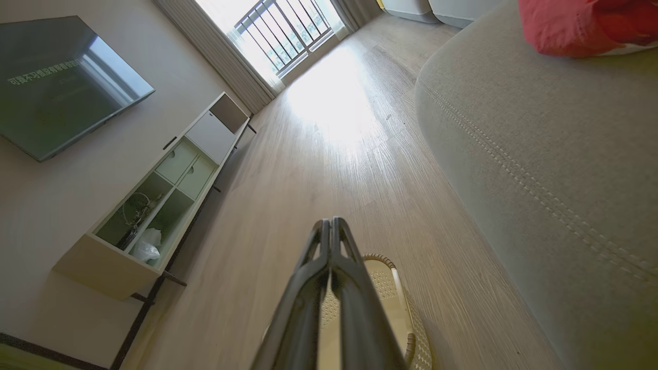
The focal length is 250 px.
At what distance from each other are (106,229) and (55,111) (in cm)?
75.0

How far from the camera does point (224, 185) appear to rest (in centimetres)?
207.2

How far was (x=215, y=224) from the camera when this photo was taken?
1611mm

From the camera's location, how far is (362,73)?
1.769 metres

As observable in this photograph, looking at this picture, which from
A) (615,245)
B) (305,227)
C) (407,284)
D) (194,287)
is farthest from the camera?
(194,287)

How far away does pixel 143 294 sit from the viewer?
1400 millimetres

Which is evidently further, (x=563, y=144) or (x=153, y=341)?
(x=153, y=341)

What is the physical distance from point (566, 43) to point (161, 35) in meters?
3.386

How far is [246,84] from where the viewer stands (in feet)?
10.647

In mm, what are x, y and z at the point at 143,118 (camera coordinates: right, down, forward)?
(-1421, -502, 1924)

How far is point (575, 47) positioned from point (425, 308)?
0.478m

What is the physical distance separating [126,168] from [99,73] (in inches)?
27.99

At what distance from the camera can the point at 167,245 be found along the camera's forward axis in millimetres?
1309

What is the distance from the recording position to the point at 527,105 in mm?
227

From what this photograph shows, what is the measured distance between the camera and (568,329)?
8.03 inches

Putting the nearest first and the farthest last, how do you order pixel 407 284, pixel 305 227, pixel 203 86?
pixel 407 284 < pixel 305 227 < pixel 203 86

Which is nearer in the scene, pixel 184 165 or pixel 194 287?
pixel 194 287

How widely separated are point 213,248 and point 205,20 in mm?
2735

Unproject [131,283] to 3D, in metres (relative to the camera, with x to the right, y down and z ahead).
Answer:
(-0.935, 0.468, 1.184)

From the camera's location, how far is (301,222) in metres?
1.005

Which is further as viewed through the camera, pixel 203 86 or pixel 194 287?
pixel 203 86

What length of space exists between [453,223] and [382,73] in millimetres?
1191

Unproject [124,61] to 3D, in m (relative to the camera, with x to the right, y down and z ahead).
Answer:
(-1.589, -0.959, 1.930)
